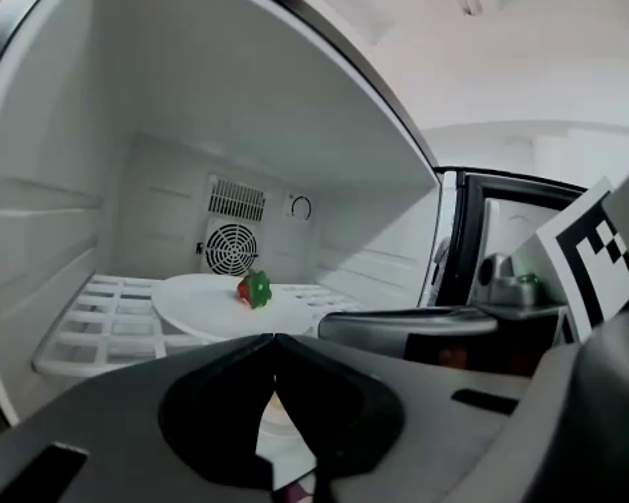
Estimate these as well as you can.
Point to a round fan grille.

231,251

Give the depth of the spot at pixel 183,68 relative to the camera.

86 mm.

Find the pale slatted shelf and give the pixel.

104,315

